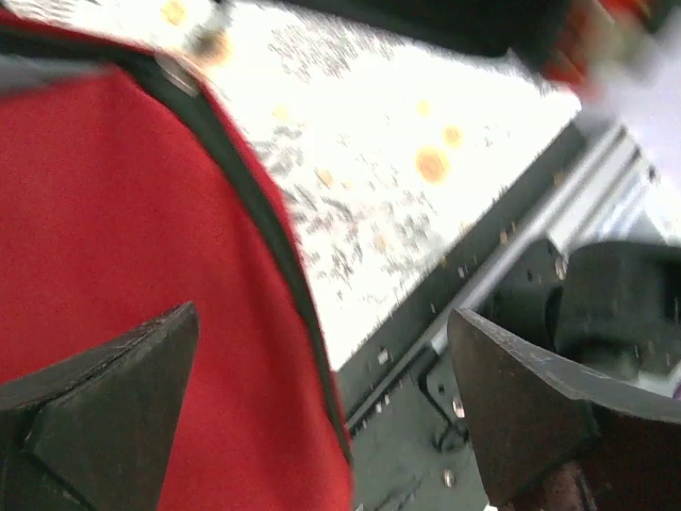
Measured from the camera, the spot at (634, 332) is 261 mm away.
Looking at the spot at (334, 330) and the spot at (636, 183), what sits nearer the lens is the spot at (334, 330).
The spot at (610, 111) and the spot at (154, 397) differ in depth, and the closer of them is the spot at (154, 397).
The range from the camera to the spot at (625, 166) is 529 mm.
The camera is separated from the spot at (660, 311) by 262 mm.
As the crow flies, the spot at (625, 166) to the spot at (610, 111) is 70 mm.
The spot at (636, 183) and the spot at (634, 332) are 344 mm apart.
